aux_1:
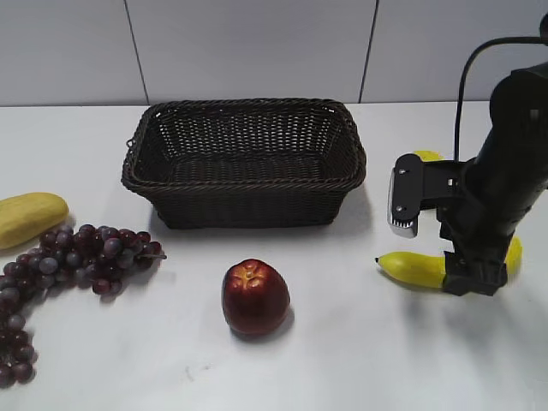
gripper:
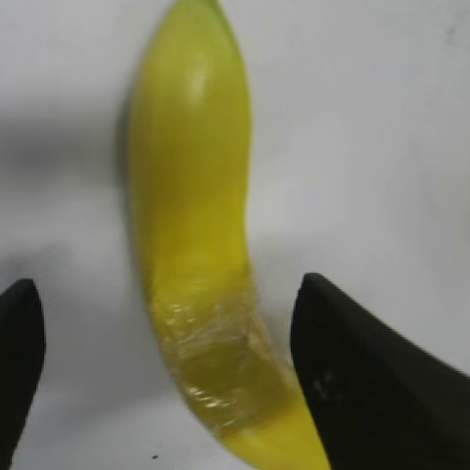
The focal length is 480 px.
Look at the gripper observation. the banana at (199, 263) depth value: 0.13 m
